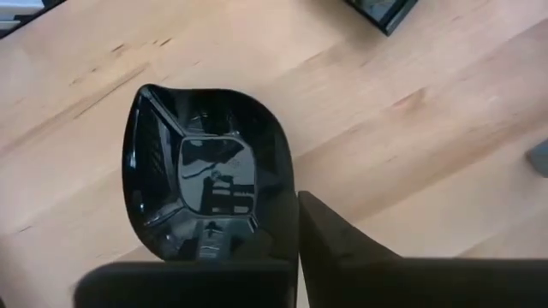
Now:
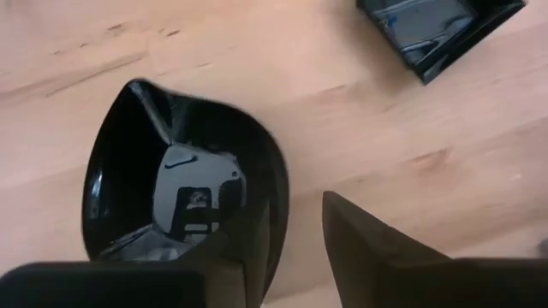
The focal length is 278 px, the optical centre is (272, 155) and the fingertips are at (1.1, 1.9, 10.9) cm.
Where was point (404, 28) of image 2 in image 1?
out of view
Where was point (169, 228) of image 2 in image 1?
[198, 208]
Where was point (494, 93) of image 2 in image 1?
[456, 29]
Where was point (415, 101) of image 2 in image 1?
[387, 51]
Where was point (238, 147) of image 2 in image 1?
[241, 124]
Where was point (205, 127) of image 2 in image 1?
[211, 112]
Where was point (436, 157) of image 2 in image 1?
[414, 98]
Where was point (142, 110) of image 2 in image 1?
[156, 111]
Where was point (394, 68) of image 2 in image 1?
[362, 27]
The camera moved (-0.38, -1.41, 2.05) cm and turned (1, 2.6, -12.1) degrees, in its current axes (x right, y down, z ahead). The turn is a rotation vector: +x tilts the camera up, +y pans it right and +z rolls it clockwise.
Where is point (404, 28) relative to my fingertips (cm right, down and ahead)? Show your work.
In image 1: out of view, so can't triangulate
Depth by eye ≈ 13.1 cm
Right of the camera = (x - centre x) * depth / focal length = (404 - 272) * 13.1 / 278 = 6.2 cm
Down from the camera = (y - centre y) * depth / focal length = (28 - 155) * 13.1 / 278 = -6.0 cm
Offset = (right, down, depth) - fingertips = (6.2, -6.0, 13.1) - (1.1, 1.9, 10.9) = (5.1, -7.9, 2.2) cm
If I closed now, would that point be between the fingertips? no
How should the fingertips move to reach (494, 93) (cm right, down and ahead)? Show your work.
In image 1: (456, 29)
Lens distortion: small
With the camera's turn undone = (456, 29) rotated by (-1, -2.6, 12.1) degrees = (458, 77)
Disparity in x = 458 - 494 = -36 px
Pixels from centre = 458 - 272 = 186 px
Depth = (focal length * move right - pixels from centre * move ahead) / disparity = (278 * (-0.38) - 186 * 2.05) / (-36) = (-105.64 - 381.3) / (-36) = -486.94 / (-36) = 13.5 cm
Right of the camera = (x - centre x) * depth / focal length = (494 - 272) * 13.5 / 278 = 10.8 cm
Down from the camera = (y - centre y) * depth / focal length = (93 - 155) * 13.5 / 278 = -3.0 cm
Offset = (right, down, depth) - fingertips = (10.8, -3.0, 13.5) - (1.1, 1.9, 10.9) = (9.7, -4.9, 2.6) cm
If I closed now, would that point be between the fingertips? no
